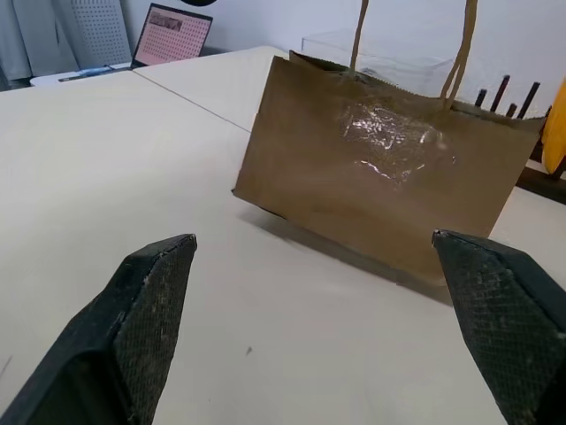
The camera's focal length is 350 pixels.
Q1. Quick one: depth of the surface at column 398, row 151 (cm)? Roughly is fine. Answer in a sentence.
A1. The surface at column 398, row 151 sits about 25 cm away.

Q2. How far does the camera sit from the surface at column 446, row 235 (cm)? Roughly is fine. Tell me briefly.
A2. About 10 cm.

Q3. how far away is the surface at column 414, row 201 from the camera in this shot
Use cm. Roughly is fine. Tell me briefly.
A3. About 25 cm from the camera.

Q4. How much distance separates the camera from the surface at column 24, row 16 (cm)? Roughly is fine. Answer in a sentence.
A4. The depth is 108 cm.

Q5. Please compute the straight-line distance between the surface at column 484, row 307 and the surface at column 24, row 16. Use cm. Roughly is fine. Tell me briefly.
A5. About 145 cm.

